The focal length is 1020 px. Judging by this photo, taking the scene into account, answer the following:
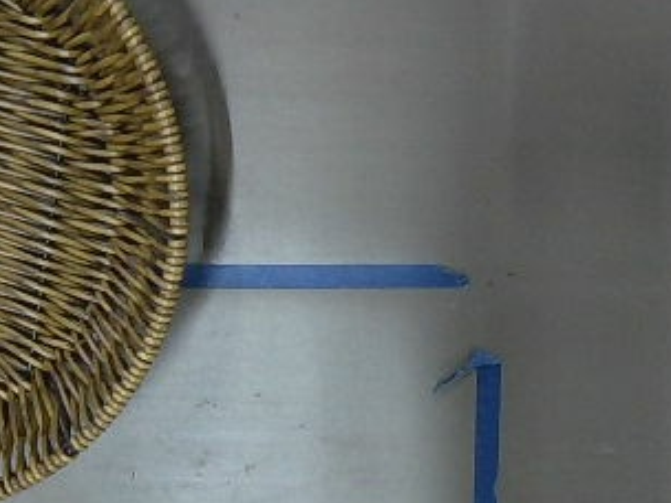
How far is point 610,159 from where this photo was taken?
396mm

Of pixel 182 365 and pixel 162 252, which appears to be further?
pixel 182 365

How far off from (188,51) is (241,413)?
0.484 feet

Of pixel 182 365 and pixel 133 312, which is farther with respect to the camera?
pixel 182 365

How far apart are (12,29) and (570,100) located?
0.704 feet

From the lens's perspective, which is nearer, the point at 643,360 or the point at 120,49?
the point at 120,49

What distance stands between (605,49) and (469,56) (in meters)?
0.052

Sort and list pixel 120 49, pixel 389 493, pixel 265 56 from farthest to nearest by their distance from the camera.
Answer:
pixel 389 493 > pixel 265 56 > pixel 120 49

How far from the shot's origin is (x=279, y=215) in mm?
410

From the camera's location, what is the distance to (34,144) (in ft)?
1.329

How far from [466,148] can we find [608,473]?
0.484ft

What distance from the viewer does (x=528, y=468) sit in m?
0.419

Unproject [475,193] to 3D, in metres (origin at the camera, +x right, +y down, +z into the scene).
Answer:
(0.055, -0.023, 0.402)

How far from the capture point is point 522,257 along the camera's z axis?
0.405 m

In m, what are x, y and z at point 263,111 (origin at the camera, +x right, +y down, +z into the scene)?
(-0.028, -0.055, 0.404)

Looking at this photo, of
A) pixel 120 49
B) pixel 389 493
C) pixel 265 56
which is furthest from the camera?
pixel 389 493

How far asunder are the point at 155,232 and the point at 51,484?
12.8 centimetres

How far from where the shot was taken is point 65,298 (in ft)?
1.365

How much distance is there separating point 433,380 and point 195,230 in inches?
4.50

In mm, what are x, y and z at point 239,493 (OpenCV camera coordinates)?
(-41, 102, 431)

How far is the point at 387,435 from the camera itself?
0.422 metres

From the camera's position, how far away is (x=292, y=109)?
403 mm

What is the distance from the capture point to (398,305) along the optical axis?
41.2 cm
